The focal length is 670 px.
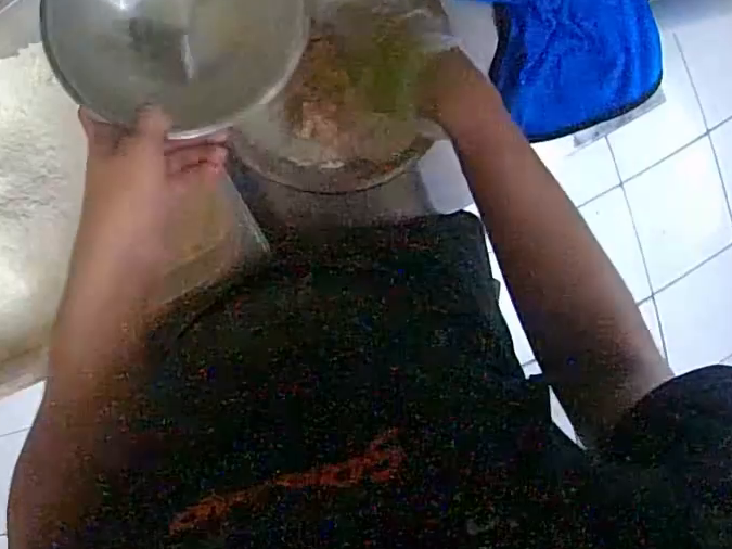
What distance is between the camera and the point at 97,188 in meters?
0.398

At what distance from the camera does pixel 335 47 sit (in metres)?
0.562

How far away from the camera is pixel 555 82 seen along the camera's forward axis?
63.4 centimetres

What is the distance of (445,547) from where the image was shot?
441mm

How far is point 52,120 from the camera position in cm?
60.4

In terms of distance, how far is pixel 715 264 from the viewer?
165.9 cm

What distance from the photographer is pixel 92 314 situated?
1.296 feet

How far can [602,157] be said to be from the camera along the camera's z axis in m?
1.547
